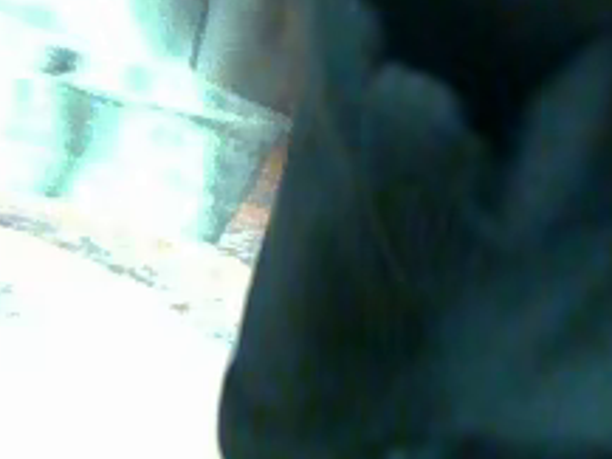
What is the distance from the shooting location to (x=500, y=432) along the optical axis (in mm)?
175

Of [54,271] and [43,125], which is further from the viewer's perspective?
[54,271]

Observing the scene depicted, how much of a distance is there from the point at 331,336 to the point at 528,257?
39 mm

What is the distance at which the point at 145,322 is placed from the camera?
190 mm

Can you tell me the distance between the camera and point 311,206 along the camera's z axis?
0.17 metres

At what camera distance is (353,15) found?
0.533 ft

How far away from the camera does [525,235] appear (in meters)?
0.17

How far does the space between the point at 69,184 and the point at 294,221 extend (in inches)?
1.47

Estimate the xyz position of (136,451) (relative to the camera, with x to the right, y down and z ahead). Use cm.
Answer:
(-3.0, 4.2, 19.2)

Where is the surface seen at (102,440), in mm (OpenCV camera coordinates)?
(-36, 40, 192)

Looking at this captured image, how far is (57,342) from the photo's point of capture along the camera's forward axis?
19.0 cm

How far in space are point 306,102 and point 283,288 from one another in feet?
0.11

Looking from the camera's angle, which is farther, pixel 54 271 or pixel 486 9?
pixel 54 271

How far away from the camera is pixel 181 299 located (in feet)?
0.62

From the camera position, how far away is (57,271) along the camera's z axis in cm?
18.9

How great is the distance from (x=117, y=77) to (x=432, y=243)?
60 mm

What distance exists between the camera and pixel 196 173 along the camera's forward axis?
17.5 centimetres

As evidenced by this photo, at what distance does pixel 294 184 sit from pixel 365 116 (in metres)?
0.02

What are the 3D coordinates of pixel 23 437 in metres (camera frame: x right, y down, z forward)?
(-0.050, 0.038, 0.192)

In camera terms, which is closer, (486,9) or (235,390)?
(486,9)

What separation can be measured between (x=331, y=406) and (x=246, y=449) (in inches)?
0.86
